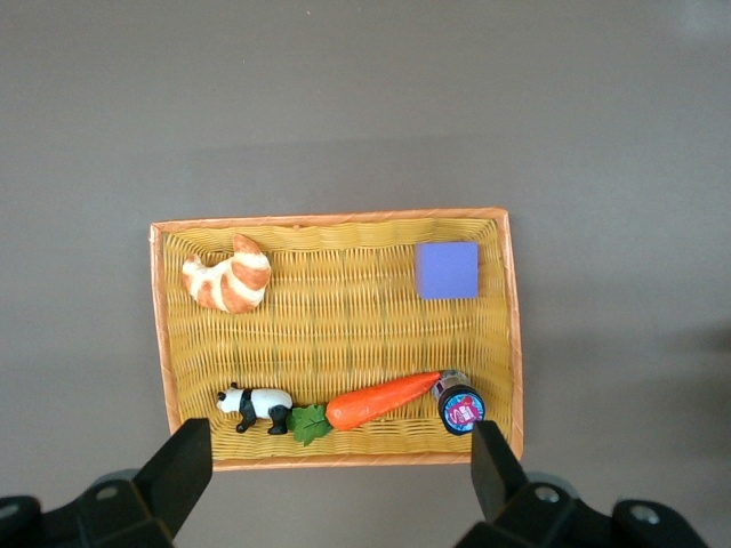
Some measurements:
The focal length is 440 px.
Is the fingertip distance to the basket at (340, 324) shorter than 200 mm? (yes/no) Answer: no
